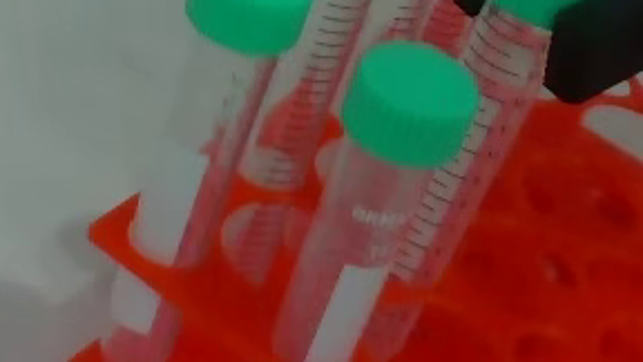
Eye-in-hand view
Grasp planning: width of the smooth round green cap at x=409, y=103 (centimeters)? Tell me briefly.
To grasp the smooth round green cap at x=409, y=103, the gripper must open about 1.9 centimeters.
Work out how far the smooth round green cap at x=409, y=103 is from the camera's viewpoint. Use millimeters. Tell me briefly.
The distance from the camera to the smooth round green cap at x=409, y=103 is 209 millimeters.
